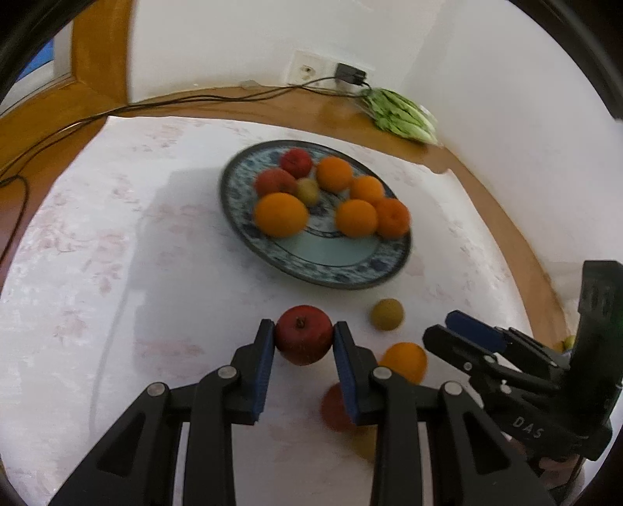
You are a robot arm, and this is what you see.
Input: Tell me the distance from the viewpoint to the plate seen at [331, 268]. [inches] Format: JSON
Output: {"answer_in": 6.8}
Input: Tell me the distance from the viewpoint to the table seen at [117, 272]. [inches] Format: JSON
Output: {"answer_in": 5.0}
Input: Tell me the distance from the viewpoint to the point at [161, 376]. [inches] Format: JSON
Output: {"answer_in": 4.2}
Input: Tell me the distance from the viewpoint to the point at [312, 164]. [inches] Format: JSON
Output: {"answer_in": 8.2}
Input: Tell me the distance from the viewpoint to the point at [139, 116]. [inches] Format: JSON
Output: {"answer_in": 9.5}
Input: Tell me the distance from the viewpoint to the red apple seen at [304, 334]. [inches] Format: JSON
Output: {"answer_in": 4.2}
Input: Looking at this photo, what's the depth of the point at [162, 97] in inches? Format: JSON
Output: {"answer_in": 11.3}
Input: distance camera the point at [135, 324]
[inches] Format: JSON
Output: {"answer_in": 4.6}
